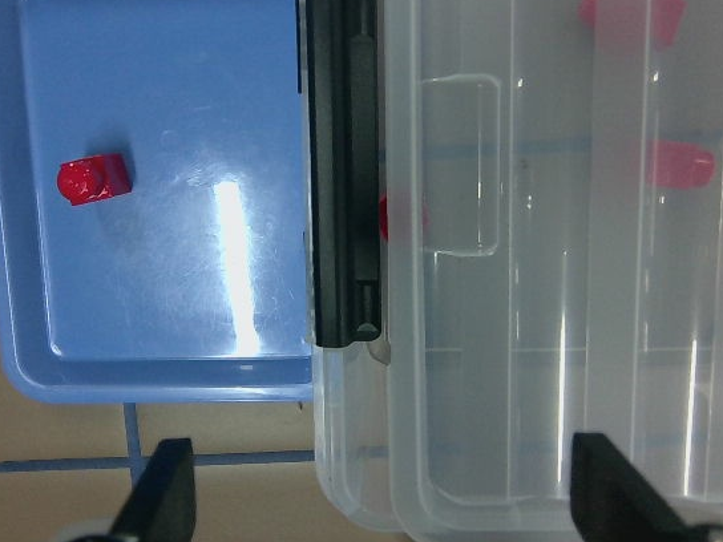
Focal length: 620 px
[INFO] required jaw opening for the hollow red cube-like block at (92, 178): 3.0 cm
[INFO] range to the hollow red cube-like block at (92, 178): 42.2 cm
